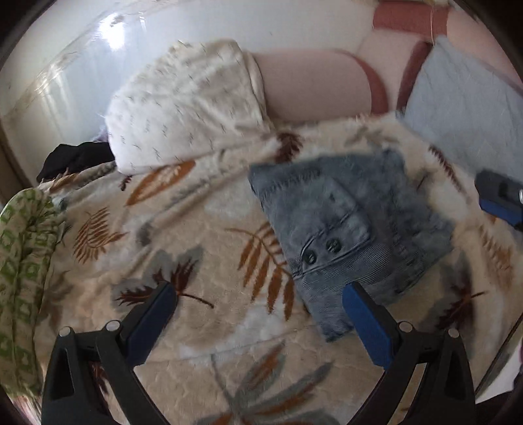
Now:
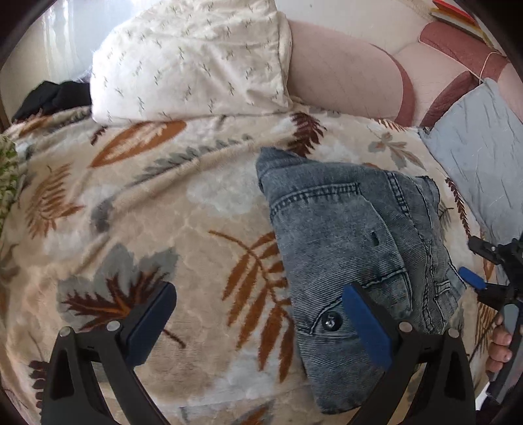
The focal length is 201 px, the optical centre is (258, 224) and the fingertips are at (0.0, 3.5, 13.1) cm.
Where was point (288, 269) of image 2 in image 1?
[278, 234]
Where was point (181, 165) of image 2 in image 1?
[197, 190]
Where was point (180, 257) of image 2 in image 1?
[206, 249]
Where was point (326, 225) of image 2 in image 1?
[296, 198]
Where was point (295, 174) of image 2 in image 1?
[272, 173]
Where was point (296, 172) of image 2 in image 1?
[272, 172]
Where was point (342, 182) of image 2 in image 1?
[305, 170]
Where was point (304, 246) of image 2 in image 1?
[282, 214]
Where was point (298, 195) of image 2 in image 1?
[275, 185]
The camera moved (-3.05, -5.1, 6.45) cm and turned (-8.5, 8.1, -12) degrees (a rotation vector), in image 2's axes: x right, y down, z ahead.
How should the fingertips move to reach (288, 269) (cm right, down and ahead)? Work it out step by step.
Match in image 1: (278, 234)
Lens distortion: small
With the camera's turn undone = (278, 234) rotated by (8.5, -8.1, 12) degrees = (250, 205)
Parallax in y = 205 − 269 = -64 px
Pixels from centre = 205 − 224 = -19 px
Depth = (focal length × move down − pixels from centre × move ahead) ÷ parallax = (201 × (-5.1) − (-19) × 6.45) ÷ (-64) = (-1025.1 − (-122.55)) ÷ (-64) = -902.55 ÷ (-64) = 14.1 cm
Right of the camera = (x − centre x) × depth ÷ focal length = (288 − 258) × 14.1 ÷ 201 = 2.1 cm
Down from the camera = (y − centre y) × depth ÷ focal length = (269 − 224) × 14.1 ÷ 201 = 3.2 cm
From the fingertips = (right, down, depth) − fingertips = (2.1, 3.2, 14.1) − (0.0, 3.5, 13.1) = (2.1, -0.3, 1.0) cm
Would the fingertips close on that exact spot? maybe
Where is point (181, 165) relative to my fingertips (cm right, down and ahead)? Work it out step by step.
Match in image 1: (197, 190)
Lens distortion: too large to triangulate
Depth ≈ 20.3 cm
Right of the camera ≈ -8.5 cm
Down from the camera ≈ -6.5 cm
From the fingertips = (right, down, depth) − fingertips = (-8.5, -6.5, 20.3) − (0.0, 3.5, 13.1) = (-8.5, -10.0, 7.2) cm
Would the fingertips close on that exact spot? no
